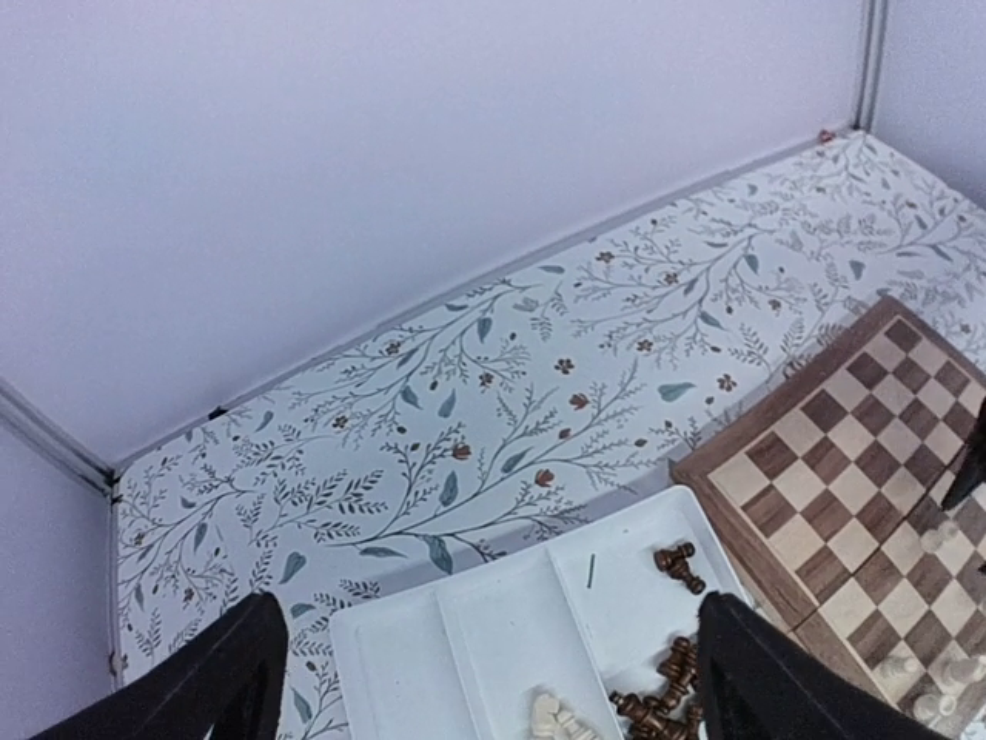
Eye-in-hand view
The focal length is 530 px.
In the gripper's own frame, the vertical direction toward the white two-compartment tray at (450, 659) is down.
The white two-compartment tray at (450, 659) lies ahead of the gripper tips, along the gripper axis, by 0.140 m.
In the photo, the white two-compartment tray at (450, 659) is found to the left of the gripper.
